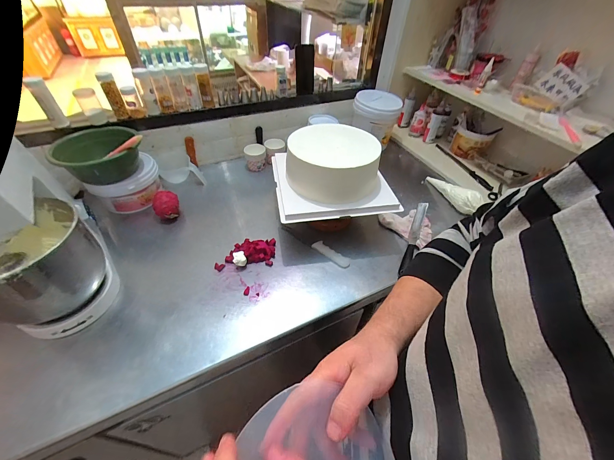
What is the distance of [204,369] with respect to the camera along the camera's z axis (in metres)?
0.544

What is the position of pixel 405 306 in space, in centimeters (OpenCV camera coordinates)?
(11.5, 9.0, 30.6)

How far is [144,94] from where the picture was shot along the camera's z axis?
2.696 feet

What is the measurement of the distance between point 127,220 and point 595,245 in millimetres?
1012

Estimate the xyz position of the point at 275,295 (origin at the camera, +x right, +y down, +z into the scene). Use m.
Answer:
(-0.080, 0.165, 0.661)

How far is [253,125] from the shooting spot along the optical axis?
104.8 cm

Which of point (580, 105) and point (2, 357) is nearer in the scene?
point (2, 357)

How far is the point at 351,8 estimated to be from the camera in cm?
102.9

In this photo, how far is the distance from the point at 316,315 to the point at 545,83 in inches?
43.47

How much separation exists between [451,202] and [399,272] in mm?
421

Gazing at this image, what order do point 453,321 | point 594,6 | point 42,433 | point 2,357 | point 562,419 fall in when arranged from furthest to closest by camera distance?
point 594,6
point 2,357
point 42,433
point 453,321
point 562,419

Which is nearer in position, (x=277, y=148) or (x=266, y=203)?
(x=266, y=203)

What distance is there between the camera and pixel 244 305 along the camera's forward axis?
2.086 feet

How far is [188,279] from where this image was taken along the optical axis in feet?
2.269

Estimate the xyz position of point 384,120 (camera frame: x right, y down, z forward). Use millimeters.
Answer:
(338, -477, 1136)

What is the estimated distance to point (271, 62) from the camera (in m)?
2.057

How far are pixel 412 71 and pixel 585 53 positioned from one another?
1.916ft

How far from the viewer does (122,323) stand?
0.614m

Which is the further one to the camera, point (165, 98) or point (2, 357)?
point (165, 98)

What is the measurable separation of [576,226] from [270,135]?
1.059 m

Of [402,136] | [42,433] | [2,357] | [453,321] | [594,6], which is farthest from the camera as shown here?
[402,136]

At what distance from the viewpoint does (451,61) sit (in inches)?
48.08

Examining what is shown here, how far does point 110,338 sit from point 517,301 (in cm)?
74.2
